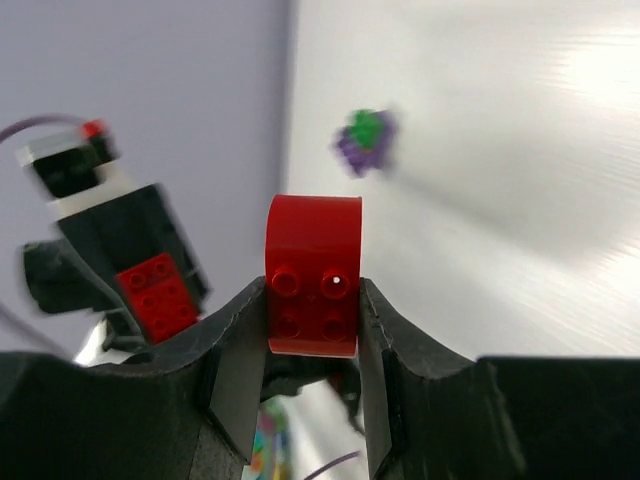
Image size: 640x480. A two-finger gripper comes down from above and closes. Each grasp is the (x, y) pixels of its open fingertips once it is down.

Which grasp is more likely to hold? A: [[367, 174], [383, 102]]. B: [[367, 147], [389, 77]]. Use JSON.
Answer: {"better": "A", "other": "finger_hits_object"}

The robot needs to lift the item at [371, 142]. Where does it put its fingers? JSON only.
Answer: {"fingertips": [[373, 181], [375, 103]]}

